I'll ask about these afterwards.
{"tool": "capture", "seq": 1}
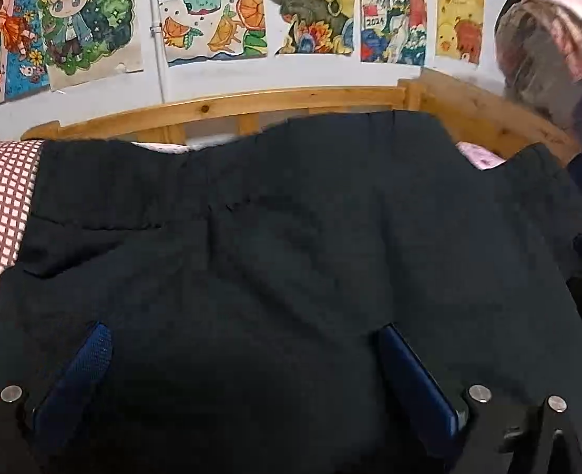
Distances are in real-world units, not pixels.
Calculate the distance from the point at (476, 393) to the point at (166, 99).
845 millimetres.

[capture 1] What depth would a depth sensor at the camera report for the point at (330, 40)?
765 millimetres.

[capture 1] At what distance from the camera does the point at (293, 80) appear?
806 millimetres.

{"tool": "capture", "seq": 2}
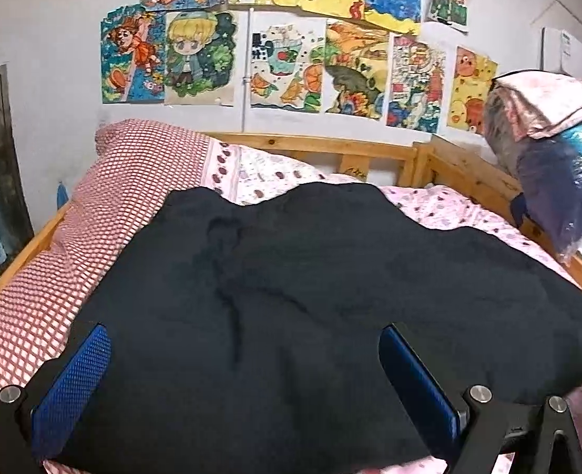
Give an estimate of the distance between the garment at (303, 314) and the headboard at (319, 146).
1036 millimetres.

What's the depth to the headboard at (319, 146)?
1143 millimetres.

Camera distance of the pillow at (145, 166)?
484 millimetres.

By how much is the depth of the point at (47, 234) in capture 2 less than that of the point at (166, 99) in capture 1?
336 millimetres.

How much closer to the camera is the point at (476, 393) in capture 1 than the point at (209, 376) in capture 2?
72 millimetres.

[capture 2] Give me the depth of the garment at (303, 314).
181 millimetres.

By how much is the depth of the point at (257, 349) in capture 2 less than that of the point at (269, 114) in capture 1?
645 millimetres.

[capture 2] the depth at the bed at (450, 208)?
705 millimetres.

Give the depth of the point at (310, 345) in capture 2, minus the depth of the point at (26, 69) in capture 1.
-356 millimetres.

